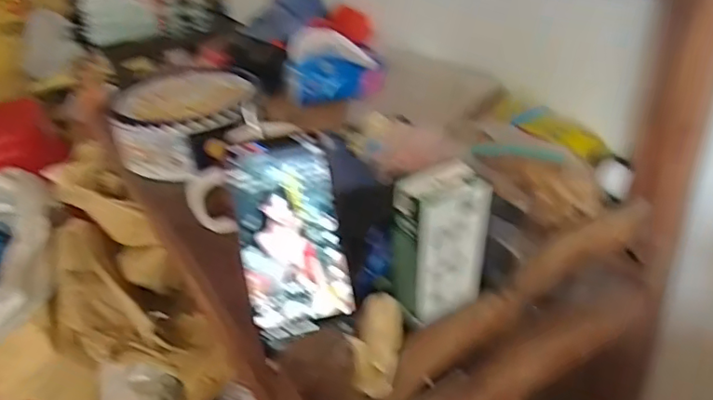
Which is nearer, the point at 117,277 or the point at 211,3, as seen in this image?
the point at 117,277

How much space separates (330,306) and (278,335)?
0.144ft

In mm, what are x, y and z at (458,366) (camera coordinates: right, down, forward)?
(85, 140, 490)

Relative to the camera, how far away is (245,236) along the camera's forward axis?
0.429 m

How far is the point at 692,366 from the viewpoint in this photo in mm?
615

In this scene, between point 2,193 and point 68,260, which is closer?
point 68,260

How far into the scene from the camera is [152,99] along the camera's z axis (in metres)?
0.779

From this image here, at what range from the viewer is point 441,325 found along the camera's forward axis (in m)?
0.447

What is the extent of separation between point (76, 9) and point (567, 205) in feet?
4.167

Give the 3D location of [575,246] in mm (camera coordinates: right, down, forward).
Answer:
(184, 39, 491)

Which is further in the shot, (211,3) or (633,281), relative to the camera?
(211,3)

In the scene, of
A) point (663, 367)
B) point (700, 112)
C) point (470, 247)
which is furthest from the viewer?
point (663, 367)

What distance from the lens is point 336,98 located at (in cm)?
87.4

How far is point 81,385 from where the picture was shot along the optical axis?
100.8 centimetres

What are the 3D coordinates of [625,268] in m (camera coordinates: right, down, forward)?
(0.249, 0.063, 0.539)

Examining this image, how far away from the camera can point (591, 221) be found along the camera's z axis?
502 millimetres

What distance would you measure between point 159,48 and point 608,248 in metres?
1.326

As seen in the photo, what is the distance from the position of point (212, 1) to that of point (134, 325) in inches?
35.87

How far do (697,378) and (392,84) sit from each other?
526mm

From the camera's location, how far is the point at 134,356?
0.884 m

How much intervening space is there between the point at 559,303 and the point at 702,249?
0.143 metres

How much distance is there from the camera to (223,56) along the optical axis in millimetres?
1022

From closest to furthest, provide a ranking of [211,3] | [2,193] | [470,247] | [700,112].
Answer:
[470,247] < [700,112] < [2,193] < [211,3]
